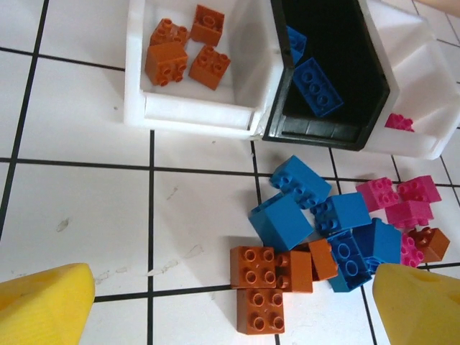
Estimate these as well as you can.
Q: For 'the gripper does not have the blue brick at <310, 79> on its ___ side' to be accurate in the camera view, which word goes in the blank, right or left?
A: left
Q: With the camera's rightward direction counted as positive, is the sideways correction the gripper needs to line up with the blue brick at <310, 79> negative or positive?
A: positive
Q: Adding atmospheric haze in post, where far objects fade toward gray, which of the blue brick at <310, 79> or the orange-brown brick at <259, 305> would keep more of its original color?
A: the orange-brown brick
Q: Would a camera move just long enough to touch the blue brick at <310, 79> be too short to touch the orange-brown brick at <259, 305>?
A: no
